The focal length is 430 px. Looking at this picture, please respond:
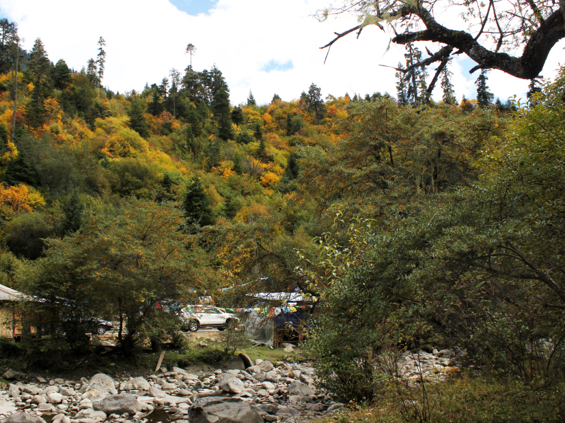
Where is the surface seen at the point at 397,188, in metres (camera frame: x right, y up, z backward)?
(3.46, 0.69, -13.06)

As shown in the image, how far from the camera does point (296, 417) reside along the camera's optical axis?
1049 centimetres

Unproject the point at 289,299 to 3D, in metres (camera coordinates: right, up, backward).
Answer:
(0.19, -2.53, -12.32)

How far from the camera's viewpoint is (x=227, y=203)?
4404cm

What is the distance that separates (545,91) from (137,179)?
1634 inches

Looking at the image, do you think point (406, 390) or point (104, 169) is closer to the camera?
point (406, 390)

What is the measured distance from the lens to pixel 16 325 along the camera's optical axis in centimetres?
1520

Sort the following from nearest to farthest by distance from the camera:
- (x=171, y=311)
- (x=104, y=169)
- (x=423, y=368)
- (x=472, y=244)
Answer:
(x=472, y=244) → (x=423, y=368) → (x=171, y=311) → (x=104, y=169)

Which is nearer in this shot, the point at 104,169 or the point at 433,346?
the point at 433,346

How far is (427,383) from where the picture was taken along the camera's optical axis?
9063mm

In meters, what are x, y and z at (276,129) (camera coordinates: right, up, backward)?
(-0.95, 12.35, -64.07)

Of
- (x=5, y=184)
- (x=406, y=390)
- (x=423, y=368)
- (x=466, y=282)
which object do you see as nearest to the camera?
(x=466, y=282)

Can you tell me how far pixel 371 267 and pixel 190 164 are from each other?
49345 millimetres

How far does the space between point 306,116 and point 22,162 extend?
3775 cm

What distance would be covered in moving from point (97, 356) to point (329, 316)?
11.5 metres

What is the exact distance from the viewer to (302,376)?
15685 mm

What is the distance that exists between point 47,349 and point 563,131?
15.5 m

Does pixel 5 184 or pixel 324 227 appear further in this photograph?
pixel 5 184

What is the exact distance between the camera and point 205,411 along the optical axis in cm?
1061

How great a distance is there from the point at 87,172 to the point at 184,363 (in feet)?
107

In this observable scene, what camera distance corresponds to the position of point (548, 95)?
680 cm

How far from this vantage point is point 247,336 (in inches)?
688

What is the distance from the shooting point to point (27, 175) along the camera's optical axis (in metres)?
40.0
